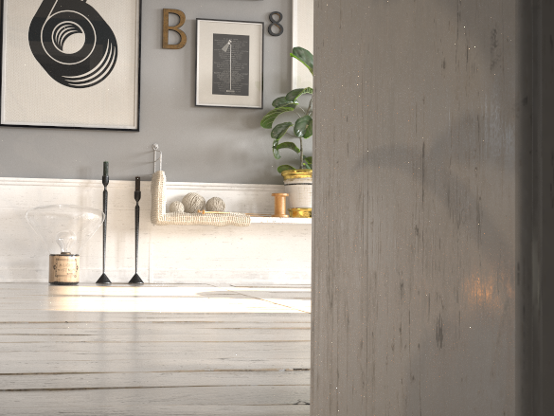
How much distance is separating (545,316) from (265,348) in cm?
141

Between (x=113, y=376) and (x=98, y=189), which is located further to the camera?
(x=98, y=189)

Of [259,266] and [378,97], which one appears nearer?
[378,97]

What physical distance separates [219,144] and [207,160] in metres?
0.12

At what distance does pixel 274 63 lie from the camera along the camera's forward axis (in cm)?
511

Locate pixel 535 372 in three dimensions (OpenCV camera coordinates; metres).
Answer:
(0.16, 0.10, 0.53)

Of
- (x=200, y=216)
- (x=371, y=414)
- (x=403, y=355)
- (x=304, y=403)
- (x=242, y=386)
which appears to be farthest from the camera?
(x=200, y=216)

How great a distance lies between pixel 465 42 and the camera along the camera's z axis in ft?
1.96

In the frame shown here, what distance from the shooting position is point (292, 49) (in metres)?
5.12

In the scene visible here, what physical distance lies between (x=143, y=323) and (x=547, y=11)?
199 cm

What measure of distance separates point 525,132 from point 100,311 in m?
2.42

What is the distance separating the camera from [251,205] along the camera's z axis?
5041mm

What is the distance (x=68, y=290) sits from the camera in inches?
155

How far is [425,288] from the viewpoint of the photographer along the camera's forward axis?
65cm

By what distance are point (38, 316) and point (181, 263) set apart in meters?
2.43

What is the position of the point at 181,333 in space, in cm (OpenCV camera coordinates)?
(-25, 33, 217)

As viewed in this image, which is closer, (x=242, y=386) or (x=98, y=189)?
(x=242, y=386)

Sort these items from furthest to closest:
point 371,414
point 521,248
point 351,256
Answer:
point 351,256 > point 371,414 > point 521,248

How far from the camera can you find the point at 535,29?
538 millimetres

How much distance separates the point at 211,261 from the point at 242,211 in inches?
13.8

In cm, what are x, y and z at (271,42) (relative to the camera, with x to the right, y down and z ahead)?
(-4, -101, 511)

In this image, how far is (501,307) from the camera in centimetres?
54

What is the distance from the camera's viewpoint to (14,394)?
4.09 ft
